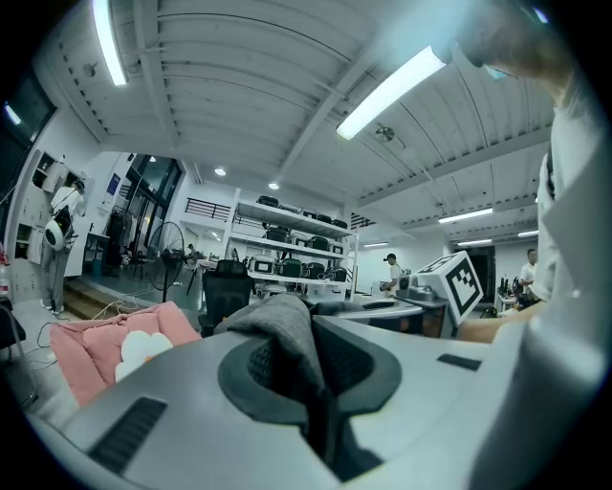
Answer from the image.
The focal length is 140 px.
Of the spot at pixel (408, 165) and the spot at pixel (291, 125), which one is farther from the camera? Answer in a sentence. Seen from the camera, of the spot at pixel (291, 125) and the spot at pixel (408, 165) the further one is the spot at pixel (408, 165).
Could you estimate how far the spot at pixel (218, 202) is from the camera? Answer in a sentence. Looking through the camera, the spot at pixel (218, 202) is about 22.8 feet away.
Does the spot at pixel (272, 208) lie beyond 4 feet of the camera? Reply YES or NO. YES
i need the depth for the spot at pixel (220, 134)
Answer in a sentence. The z-distance from the camera to the spot at pixel (220, 134) is 5.6 feet.
The spot at pixel (408, 294) vs the spot at pixel (273, 111): is the first one nearer the camera? Reply YES or NO. YES
Taking depth into account, what's the distance between the spot at pixel (272, 208) and the spot at pixel (218, 202)? Answer in a sentence. The Euclidean distance from the spot at pixel (272, 208) to the spot at pixel (218, 202) measures 22.7 feet.
Work out how far the spot at pixel (408, 294) is from the spot at pixel (291, 125). Answer in a sentence. Measured point to point, the spot at pixel (408, 294) and the spot at pixel (291, 125) are 7.2 feet apart.
